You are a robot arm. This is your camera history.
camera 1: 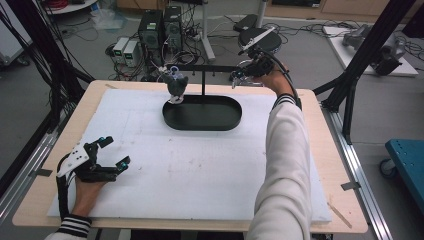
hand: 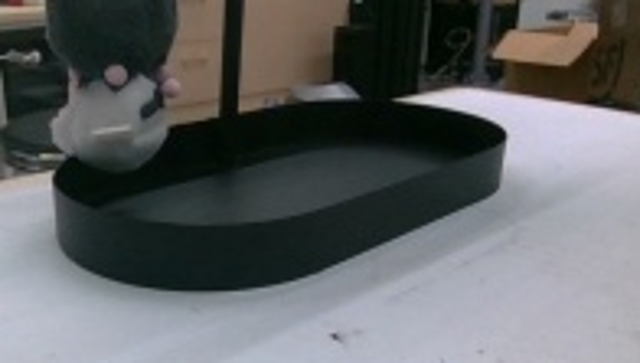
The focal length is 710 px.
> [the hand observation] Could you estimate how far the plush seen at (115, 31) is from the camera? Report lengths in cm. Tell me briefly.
The plush seen at (115, 31) sits about 32.8 cm away.
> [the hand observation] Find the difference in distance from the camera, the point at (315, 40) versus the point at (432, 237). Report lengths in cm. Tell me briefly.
316.2 cm more distance.
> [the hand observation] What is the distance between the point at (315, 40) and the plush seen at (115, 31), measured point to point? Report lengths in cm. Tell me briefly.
My estimate is 325.6 cm.
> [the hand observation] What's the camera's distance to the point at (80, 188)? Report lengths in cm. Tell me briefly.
36.6 cm from the camera.
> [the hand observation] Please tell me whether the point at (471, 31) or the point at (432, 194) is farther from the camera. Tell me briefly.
The farther one is the point at (471, 31).
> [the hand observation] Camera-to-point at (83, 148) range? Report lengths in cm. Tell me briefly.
Estimated at 34.9 cm.
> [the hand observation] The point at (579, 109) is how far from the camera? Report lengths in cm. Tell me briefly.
The camera is 67.5 cm from the point at (579, 109).
